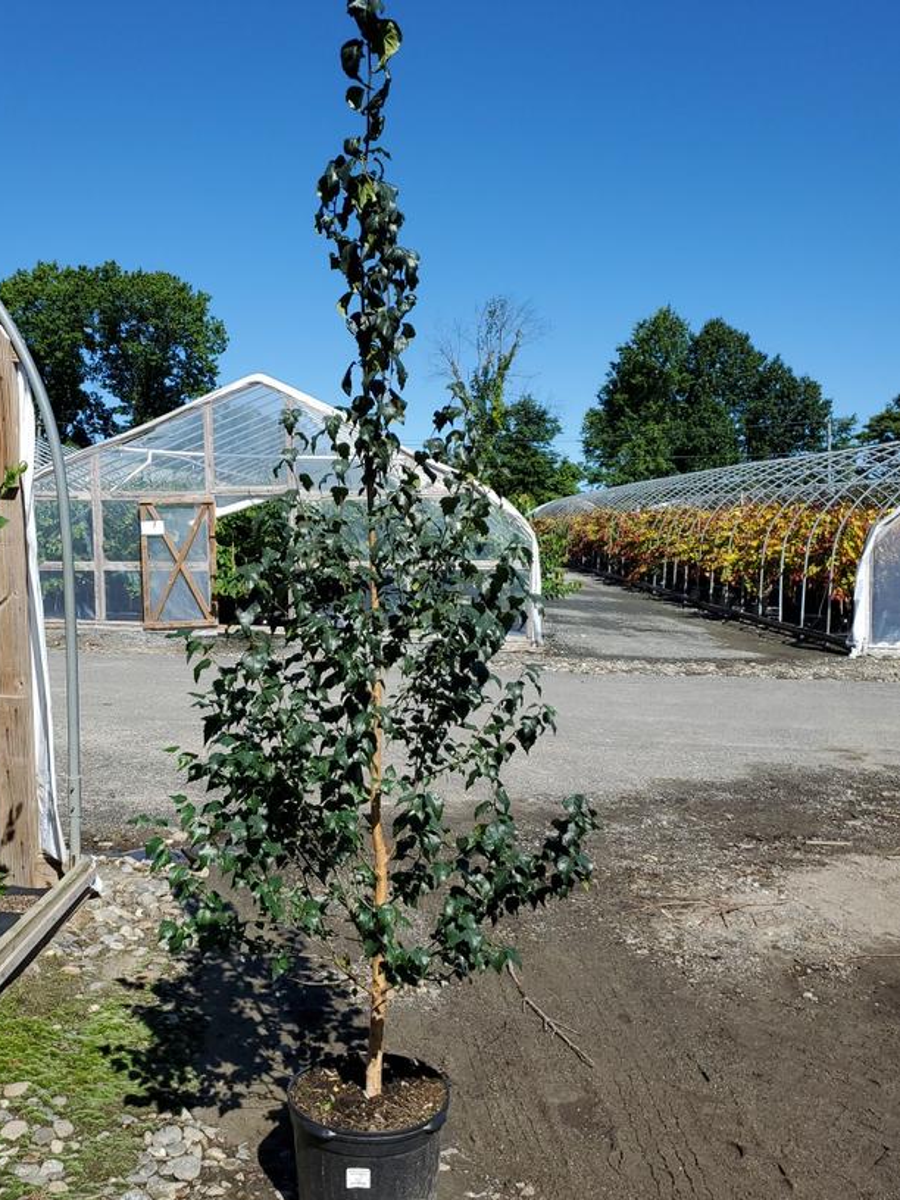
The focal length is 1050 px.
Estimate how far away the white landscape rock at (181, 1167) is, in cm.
331.4
